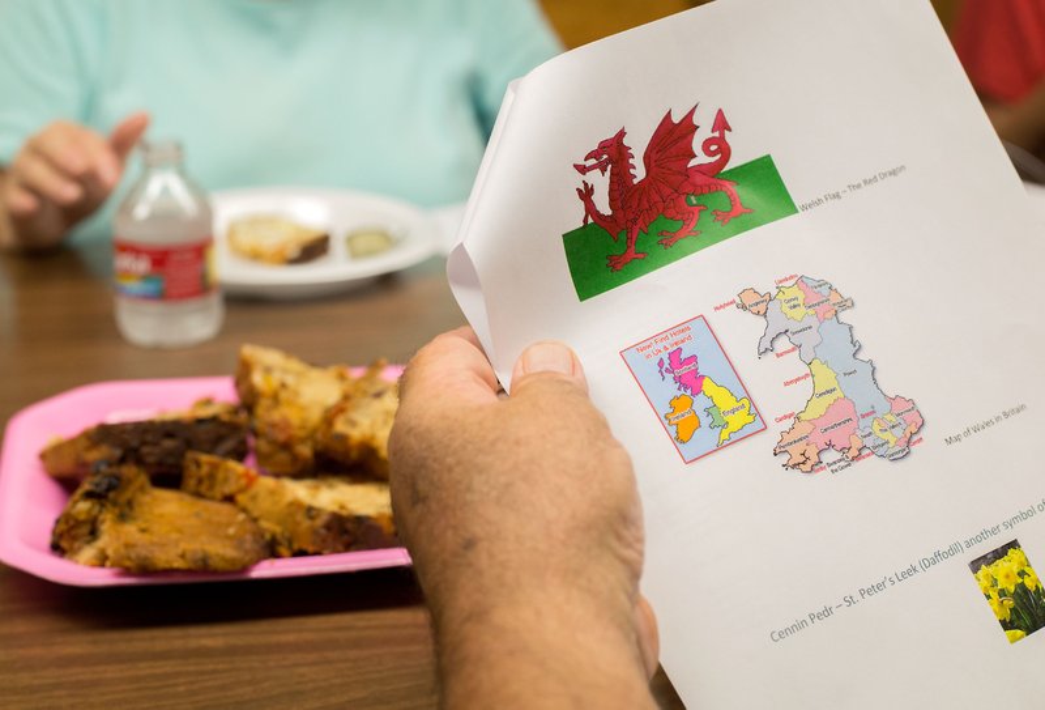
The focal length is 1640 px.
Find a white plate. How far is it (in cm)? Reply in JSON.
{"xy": [328, 219], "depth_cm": 152.1}
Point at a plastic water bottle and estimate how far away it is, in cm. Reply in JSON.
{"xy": [166, 256], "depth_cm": 121.1}
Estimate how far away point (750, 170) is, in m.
0.822
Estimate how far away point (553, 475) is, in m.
0.725
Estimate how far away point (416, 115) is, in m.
1.715
